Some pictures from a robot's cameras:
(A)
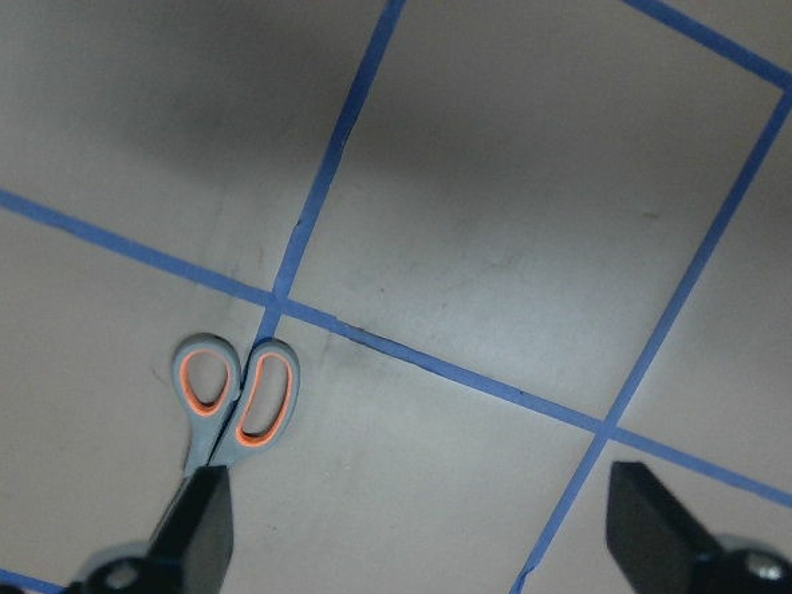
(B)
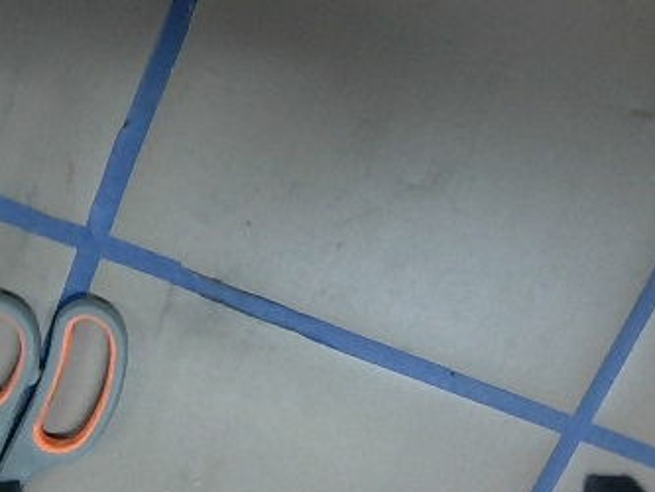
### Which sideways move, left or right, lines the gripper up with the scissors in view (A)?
left

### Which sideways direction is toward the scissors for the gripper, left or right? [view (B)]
left

